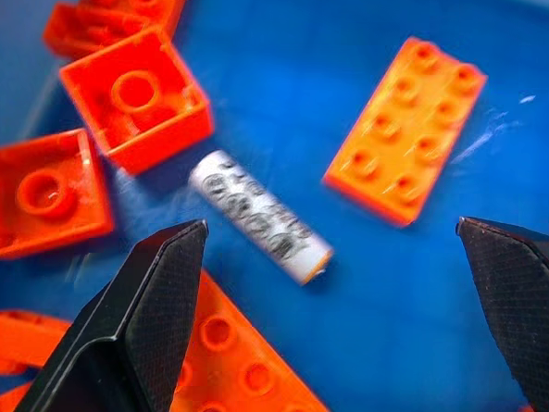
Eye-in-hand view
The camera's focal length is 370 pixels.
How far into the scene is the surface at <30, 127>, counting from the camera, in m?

0.119

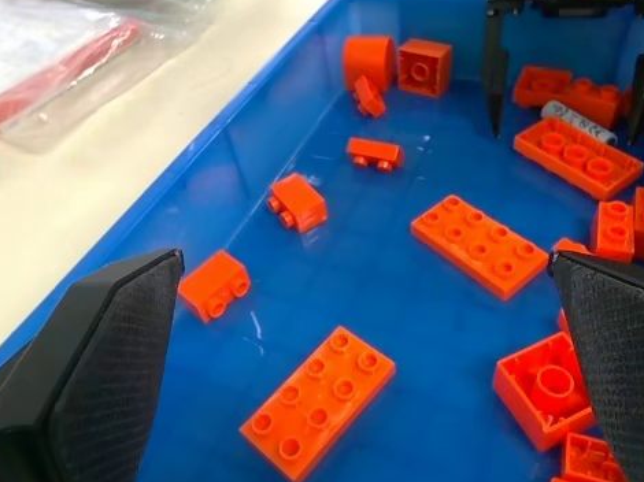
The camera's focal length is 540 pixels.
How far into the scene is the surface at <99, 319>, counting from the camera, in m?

0.071

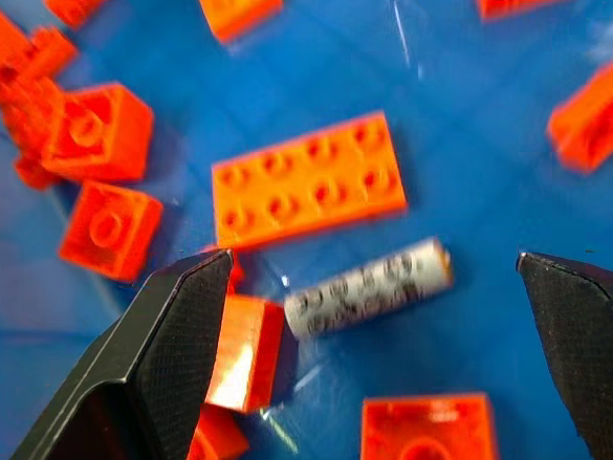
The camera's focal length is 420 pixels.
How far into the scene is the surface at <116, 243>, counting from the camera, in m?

0.157

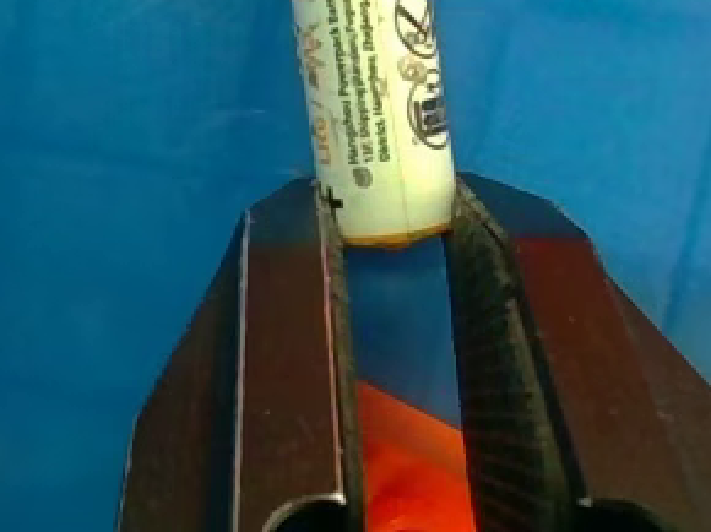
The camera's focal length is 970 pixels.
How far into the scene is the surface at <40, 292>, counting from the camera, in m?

0.107

